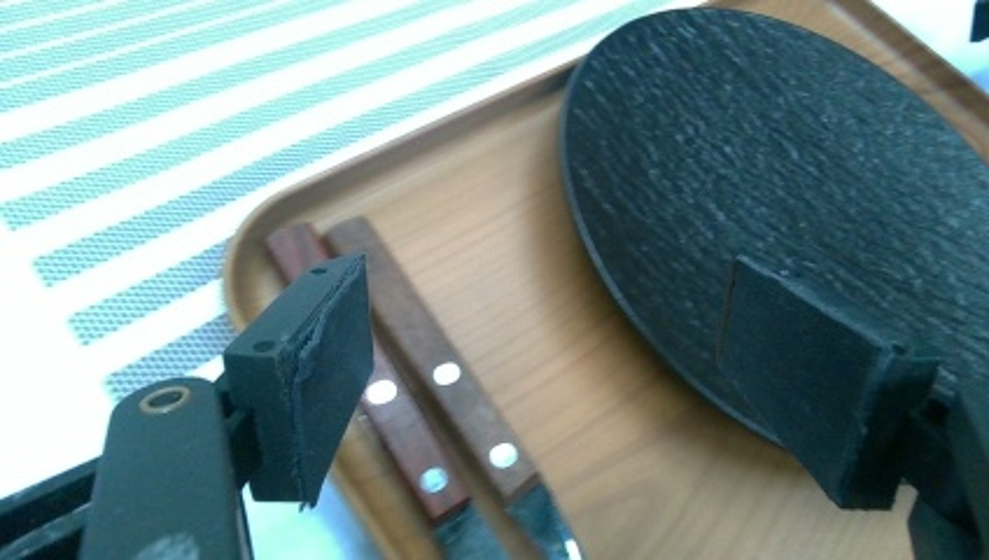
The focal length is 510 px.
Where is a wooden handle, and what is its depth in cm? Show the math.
Pixel: (407, 323)
Edges: (339, 227), (522, 492)
Apparent size = √((522 - 339)² + (492 - 227)²) = 322 px
Real size ≈ 9.6 cm
Depth = focal length × real size / apparent size = 510 × 9.6 / 322 = 15.2 cm
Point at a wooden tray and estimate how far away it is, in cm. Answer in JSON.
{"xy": [675, 488], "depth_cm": 15.7}
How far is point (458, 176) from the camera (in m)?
0.19
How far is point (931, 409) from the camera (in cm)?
6.8
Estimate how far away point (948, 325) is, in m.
0.19
